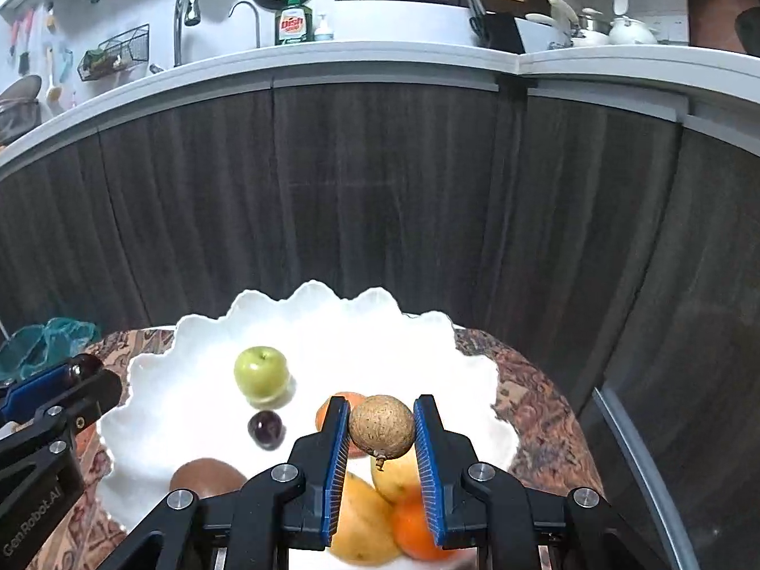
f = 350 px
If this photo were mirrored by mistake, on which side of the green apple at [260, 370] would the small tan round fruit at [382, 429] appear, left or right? left
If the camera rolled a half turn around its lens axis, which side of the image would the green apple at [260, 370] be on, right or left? right
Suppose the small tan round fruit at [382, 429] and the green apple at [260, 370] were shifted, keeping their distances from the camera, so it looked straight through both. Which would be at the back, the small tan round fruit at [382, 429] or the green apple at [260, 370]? the green apple
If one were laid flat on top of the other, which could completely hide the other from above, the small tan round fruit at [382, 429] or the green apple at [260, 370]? the green apple
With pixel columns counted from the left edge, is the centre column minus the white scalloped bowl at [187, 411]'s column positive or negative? positive
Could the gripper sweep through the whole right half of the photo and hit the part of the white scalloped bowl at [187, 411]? no
